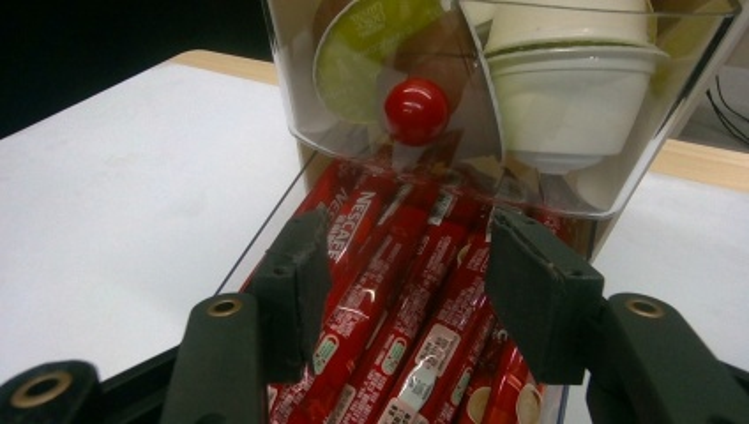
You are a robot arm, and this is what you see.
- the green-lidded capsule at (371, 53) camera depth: 123 millimeters
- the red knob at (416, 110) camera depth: 98 millimeters
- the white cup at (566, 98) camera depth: 107 millimeters
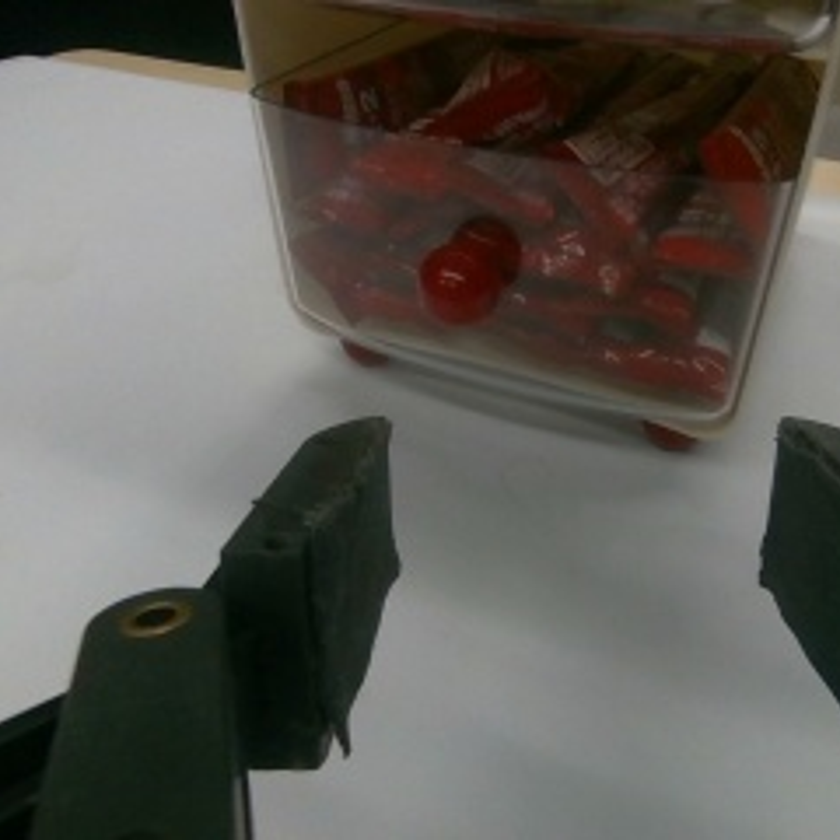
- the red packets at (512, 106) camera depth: 171 millimeters
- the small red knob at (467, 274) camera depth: 156 millimeters
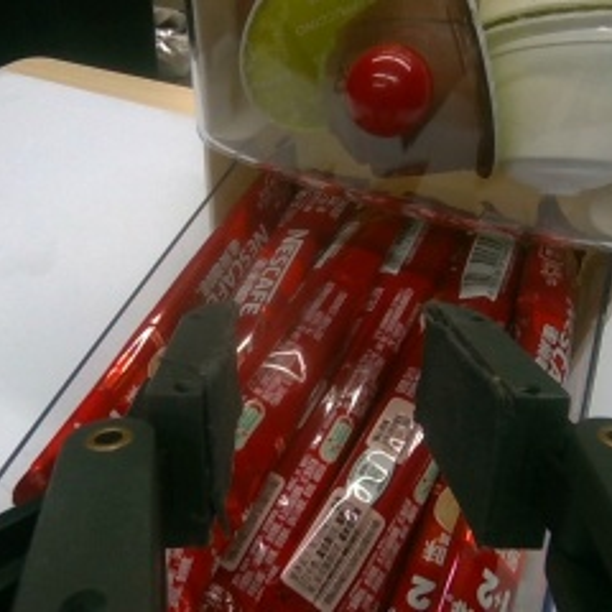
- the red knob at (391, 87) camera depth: 107 millimeters
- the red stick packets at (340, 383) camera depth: 154 millimeters
